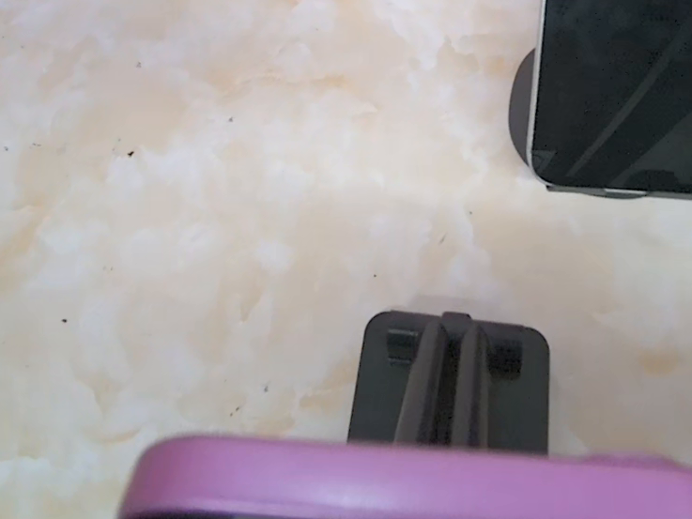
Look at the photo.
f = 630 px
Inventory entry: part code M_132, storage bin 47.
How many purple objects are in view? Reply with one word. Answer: One
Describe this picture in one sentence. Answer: A pale, marbled surface with a few dark specks holds a dark-screened device at the top right, a dark stand near the bottom, and a rounded purple-edged object in front of it.
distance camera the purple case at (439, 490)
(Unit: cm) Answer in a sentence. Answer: The purple case at (439, 490) is at a depth of 6.8 cm.
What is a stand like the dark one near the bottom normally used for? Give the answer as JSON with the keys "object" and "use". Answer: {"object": "stand", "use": "holding a device such as a phone upright"}
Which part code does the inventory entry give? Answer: The part code is M_132.
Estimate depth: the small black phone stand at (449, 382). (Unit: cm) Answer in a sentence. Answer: The depth at the small black phone stand at (449, 382) is 20.2 cm.
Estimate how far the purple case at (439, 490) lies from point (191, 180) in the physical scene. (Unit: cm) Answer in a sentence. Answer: A straight line from point (191, 180) to the purple case at (439, 490) would be 24.5 cm long.
